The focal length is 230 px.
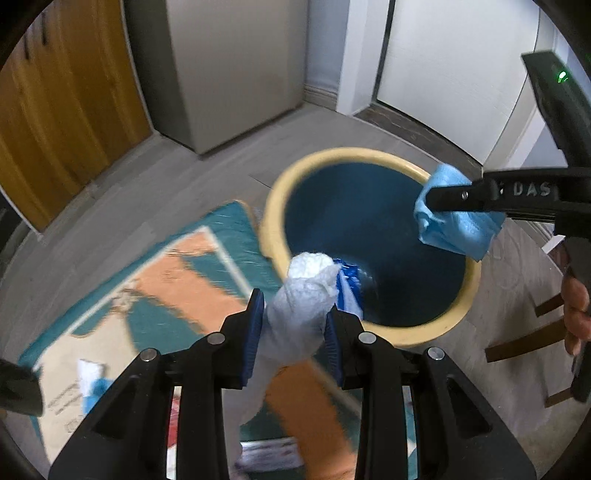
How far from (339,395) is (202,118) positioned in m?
0.727

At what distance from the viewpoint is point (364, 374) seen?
0.062m

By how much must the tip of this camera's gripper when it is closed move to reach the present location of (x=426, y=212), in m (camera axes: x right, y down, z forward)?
(0.100, -0.056, 0.018)

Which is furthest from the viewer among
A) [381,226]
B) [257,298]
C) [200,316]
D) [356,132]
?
[356,132]

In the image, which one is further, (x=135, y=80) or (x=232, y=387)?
(x=135, y=80)

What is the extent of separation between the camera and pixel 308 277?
113mm

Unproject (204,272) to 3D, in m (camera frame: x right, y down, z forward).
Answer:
(-0.090, 0.032, 0.220)

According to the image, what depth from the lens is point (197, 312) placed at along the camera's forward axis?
0.200 metres

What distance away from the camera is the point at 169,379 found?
0.061 metres

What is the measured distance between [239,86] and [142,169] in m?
0.460

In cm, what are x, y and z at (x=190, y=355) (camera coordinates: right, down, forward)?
(-3.4, 3.8, 6.4)

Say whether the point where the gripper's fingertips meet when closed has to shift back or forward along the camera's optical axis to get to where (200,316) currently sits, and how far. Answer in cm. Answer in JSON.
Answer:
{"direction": "forward", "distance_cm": 6.8}

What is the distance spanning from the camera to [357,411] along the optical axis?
5.91 inches

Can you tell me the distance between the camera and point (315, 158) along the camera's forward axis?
281 millimetres

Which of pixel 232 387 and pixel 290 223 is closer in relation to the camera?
pixel 232 387

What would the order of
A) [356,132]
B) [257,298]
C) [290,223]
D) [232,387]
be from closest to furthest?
[232,387] → [257,298] → [290,223] → [356,132]

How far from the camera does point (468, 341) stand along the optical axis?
1.280 ft

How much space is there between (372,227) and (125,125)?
32.92 inches

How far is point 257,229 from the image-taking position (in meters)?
0.272

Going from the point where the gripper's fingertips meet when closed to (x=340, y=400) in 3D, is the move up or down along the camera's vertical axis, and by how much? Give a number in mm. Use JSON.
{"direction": "down", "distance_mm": 101}

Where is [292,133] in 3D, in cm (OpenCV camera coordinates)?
(0.0, -40.7, 79.0)

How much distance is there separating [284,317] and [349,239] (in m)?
0.342

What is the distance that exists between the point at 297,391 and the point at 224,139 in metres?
0.757

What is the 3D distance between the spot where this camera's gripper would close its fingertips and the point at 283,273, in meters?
0.062

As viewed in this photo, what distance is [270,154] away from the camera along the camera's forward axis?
713mm

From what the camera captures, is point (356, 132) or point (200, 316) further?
point (356, 132)

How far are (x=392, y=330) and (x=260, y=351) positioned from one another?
0.113 meters
